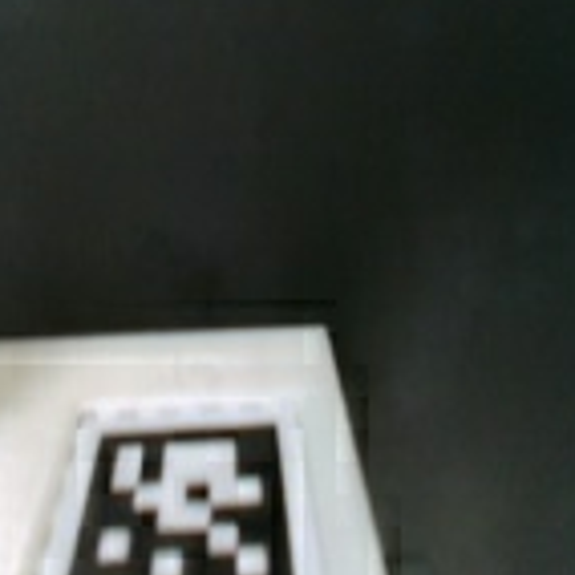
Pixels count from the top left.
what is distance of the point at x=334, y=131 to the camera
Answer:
9.7 centimetres, roughly.
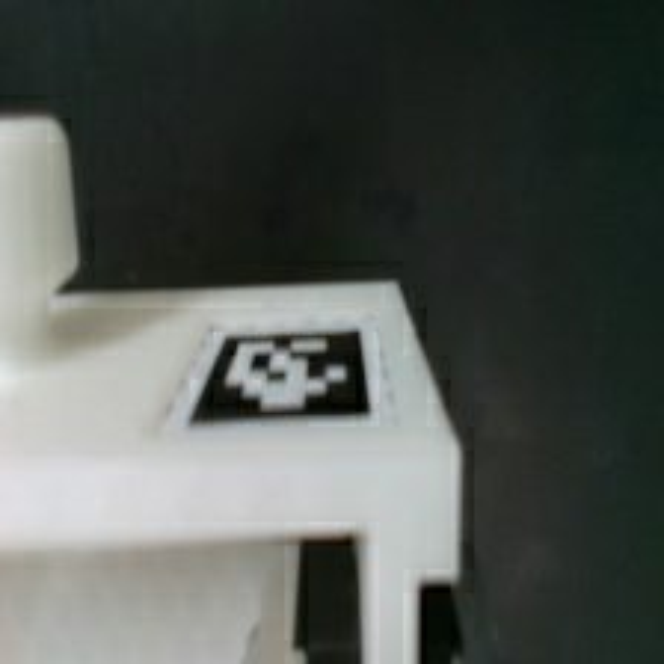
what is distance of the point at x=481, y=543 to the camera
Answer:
14.3 centimetres, roughly.
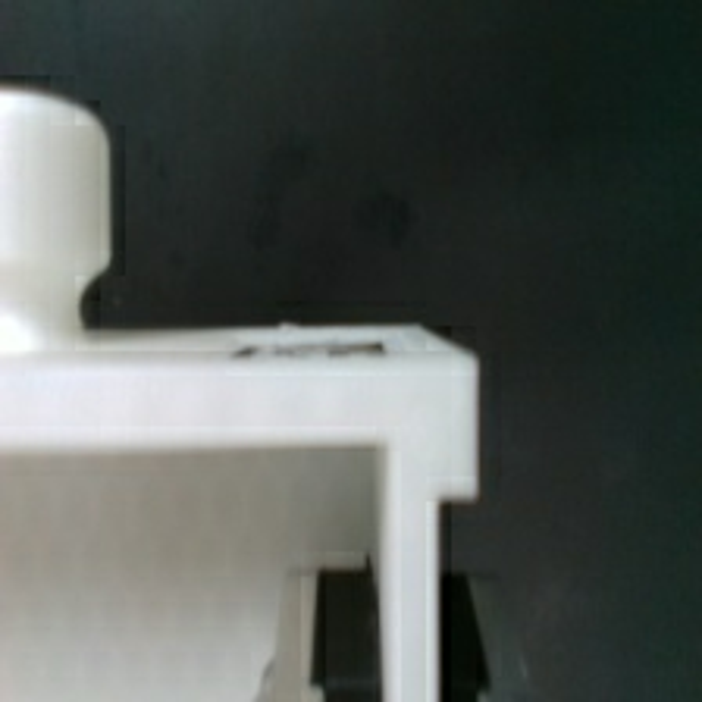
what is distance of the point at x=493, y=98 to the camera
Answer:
13.2 centimetres, roughly.
